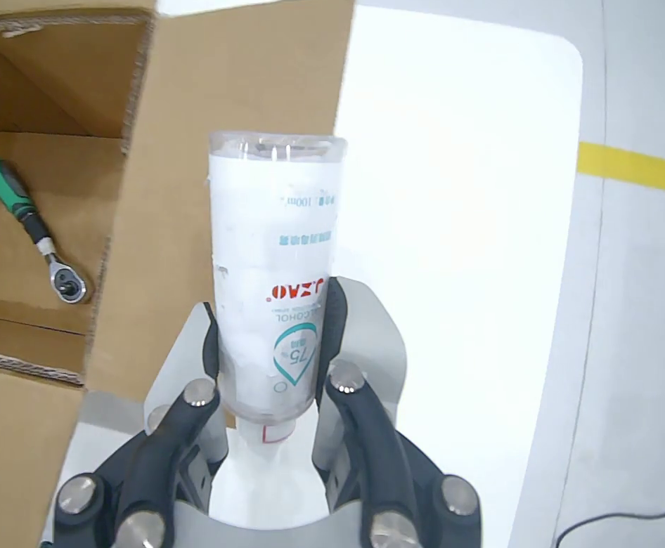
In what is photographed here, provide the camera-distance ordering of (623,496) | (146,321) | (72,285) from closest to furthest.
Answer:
(146,321) < (72,285) < (623,496)

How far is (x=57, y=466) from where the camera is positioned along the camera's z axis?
0.16m

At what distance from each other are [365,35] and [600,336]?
3.292 feet

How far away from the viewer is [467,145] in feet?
1.20

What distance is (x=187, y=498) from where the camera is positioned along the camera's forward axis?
66 millimetres

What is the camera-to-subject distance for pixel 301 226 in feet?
0.28

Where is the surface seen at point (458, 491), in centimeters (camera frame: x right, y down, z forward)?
(2.6, 4.6, 7.2)

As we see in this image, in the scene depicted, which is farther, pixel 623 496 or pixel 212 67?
pixel 623 496

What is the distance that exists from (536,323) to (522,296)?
2.9 cm

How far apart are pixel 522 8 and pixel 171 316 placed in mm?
1475

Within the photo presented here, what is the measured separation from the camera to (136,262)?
0.18 meters

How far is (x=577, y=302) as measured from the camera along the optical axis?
98.8cm

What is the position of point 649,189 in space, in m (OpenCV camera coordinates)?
(0.920, -0.243, 1.055)

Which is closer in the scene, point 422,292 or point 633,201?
point 422,292

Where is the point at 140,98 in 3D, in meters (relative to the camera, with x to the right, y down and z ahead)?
(-0.118, -0.107, 0.196)

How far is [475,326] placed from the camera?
1.130 feet

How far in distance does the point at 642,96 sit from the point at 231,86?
1429 mm

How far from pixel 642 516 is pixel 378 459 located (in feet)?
4.20

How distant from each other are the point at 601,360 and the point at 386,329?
1.13 meters

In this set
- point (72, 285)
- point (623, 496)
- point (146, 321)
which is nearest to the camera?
point (146, 321)

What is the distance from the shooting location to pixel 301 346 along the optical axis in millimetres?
101

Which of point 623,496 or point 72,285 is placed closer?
point 72,285

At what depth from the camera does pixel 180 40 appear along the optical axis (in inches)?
7.72
